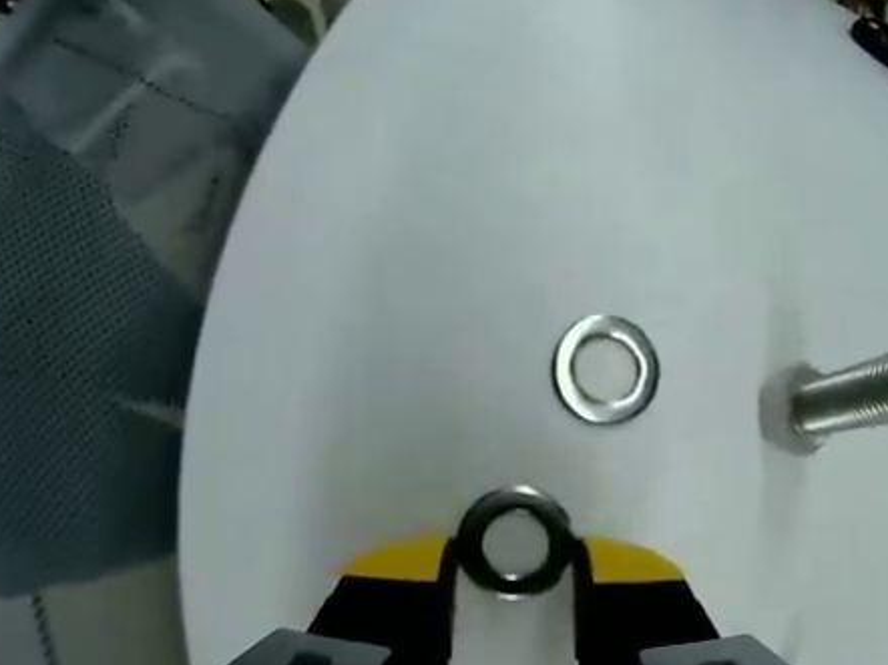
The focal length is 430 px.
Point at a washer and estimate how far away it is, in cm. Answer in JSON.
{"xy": [601, 326], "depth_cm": 13.5}
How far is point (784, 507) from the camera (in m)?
0.120
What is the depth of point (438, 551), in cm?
9.4
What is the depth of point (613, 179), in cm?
14.9
